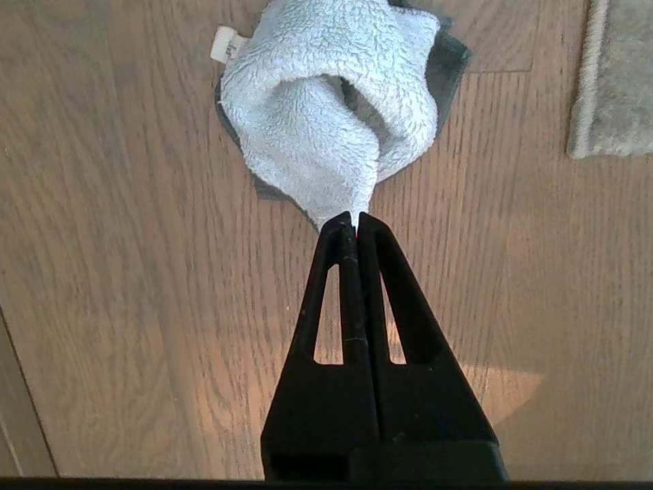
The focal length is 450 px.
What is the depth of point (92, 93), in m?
0.26
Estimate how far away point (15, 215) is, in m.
0.29
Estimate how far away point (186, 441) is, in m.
0.38
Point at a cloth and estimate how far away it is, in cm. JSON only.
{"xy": [322, 102], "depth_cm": 20.2}
